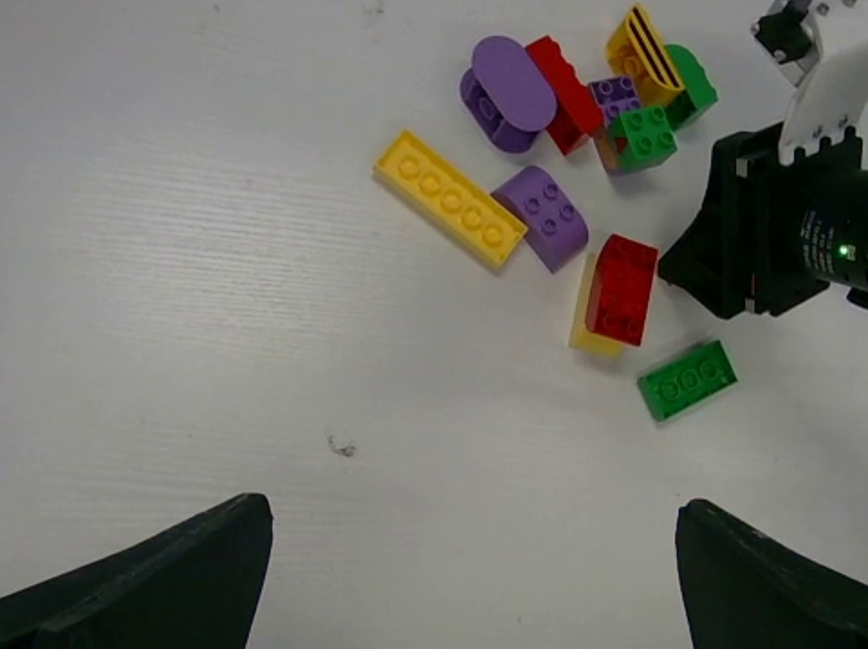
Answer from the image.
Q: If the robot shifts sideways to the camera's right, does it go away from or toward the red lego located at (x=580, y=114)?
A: toward
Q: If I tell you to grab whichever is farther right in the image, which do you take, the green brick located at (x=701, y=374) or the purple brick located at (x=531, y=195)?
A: the green brick
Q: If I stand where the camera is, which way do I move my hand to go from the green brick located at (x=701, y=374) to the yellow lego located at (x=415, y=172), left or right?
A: left
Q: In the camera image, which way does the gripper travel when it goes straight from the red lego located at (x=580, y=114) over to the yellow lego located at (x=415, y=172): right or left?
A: left
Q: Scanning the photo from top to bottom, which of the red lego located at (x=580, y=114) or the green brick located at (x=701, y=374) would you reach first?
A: the red lego
